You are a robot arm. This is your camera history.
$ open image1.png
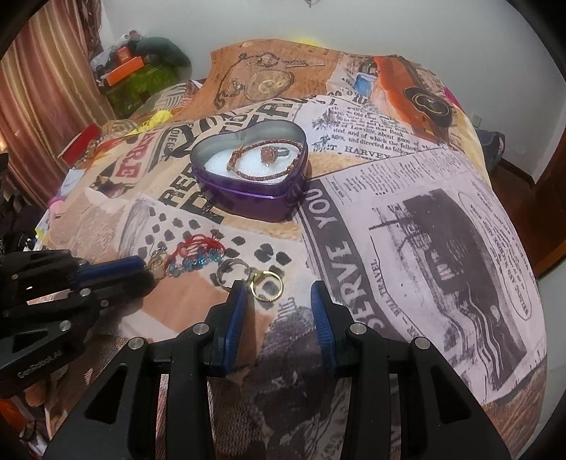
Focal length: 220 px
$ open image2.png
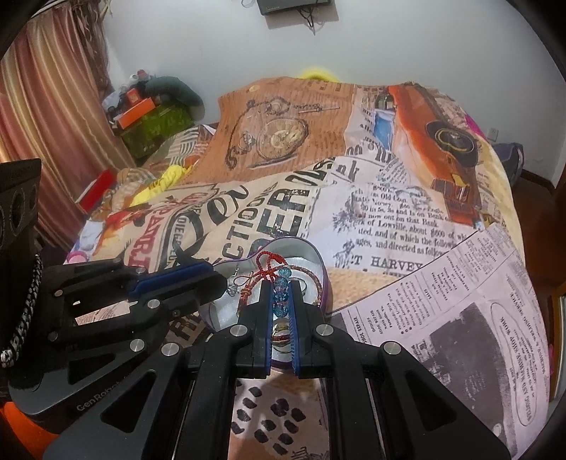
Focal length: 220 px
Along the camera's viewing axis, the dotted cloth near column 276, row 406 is one hundred fourteen millimetres out.
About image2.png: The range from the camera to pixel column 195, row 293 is one hundred sixteen millimetres.
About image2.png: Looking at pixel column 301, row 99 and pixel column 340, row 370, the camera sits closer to pixel column 340, row 370.
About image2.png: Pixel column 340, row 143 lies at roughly three hundred sixty millimetres from the camera.
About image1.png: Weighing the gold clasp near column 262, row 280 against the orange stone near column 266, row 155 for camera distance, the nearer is the gold clasp.
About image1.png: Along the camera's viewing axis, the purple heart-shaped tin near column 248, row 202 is one hundred forty-nine millimetres out.
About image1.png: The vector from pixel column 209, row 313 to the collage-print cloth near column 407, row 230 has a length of one hundred thirty-seven millimetres.
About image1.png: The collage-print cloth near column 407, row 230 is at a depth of one hundred thirty-six millimetres.
